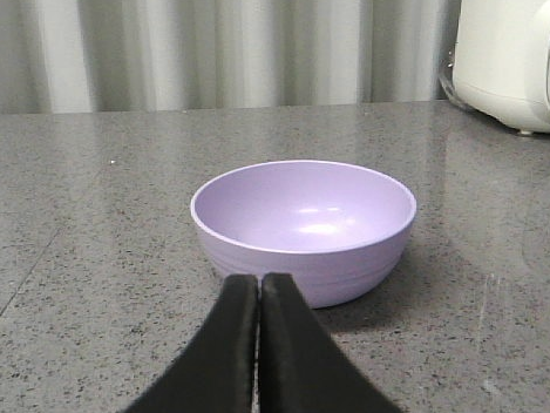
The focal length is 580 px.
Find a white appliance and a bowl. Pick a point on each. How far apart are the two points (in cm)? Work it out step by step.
White appliance: at (547, 46), depth ~ 56.0 cm
Bowl: at (323, 222), depth ~ 39.9 cm
Offset in the image plane ~ 27.7 cm
Depth offset = 56.0 - 39.9 = 16.1 cm
Straight-line distance = sqrt(offset in the image plane**2 + depth offset**2) = sqrt(27.7**2 + 16.1**2) = 32.0 cm
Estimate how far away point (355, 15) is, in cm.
75.6
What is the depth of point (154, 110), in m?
0.80
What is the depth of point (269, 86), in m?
0.79
